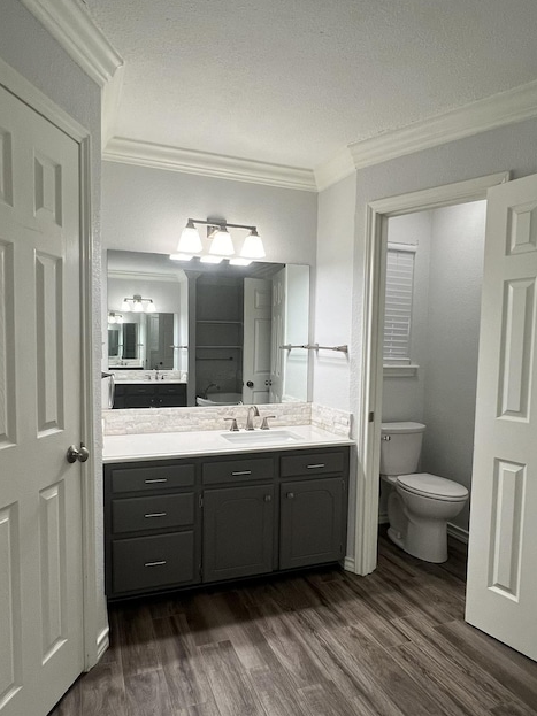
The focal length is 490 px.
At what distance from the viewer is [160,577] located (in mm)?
2457

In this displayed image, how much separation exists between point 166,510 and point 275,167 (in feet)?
7.08

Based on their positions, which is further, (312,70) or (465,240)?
(465,240)

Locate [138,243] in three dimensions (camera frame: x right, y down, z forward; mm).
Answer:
(-767, -674, 2963)

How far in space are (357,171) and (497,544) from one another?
6.92 feet

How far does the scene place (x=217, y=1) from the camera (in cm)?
166

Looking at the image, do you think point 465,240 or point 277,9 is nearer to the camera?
point 277,9

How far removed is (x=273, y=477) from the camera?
2.68m

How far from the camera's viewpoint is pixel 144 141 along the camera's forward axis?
2.85 meters

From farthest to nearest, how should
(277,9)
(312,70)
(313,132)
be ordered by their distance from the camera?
(313,132) → (312,70) → (277,9)

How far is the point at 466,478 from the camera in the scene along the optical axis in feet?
11.0

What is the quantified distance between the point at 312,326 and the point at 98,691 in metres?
2.30

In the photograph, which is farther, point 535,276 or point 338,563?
point 338,563

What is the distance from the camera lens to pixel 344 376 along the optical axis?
299 cm

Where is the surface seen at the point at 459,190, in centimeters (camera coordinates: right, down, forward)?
(92, -80, 240)

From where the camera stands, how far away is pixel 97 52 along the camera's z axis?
189 cm

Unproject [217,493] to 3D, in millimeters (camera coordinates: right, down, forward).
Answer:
(-264, 716, 2559)

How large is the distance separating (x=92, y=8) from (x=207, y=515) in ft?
7.14

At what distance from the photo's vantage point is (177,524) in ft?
8.16

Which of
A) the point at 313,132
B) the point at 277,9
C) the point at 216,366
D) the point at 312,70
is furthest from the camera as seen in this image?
the point at 216,366

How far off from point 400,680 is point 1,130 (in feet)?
7.90

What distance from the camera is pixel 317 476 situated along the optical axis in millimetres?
2789

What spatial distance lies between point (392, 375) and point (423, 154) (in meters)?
1.54
